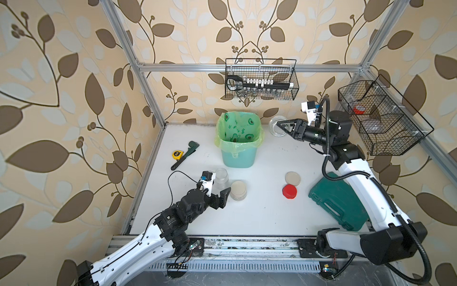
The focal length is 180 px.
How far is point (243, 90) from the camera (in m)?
0.896
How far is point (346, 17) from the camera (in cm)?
77.0
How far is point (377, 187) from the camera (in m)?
0.448
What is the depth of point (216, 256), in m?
0.734
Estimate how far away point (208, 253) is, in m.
0.739
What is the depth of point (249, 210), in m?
0.857
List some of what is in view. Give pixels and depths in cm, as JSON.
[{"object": "yellow tape measure", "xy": [177, 154], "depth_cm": 103.5}, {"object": "black socket set rail", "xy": [234, 82], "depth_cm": 85.4}, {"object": "green bin with bag", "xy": [239, 134], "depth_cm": 104.3}, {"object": "red object in basket", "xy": [360, 109], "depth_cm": 81.7}]
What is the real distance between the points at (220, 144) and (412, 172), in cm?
78.0
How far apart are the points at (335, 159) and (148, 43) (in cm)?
95.9
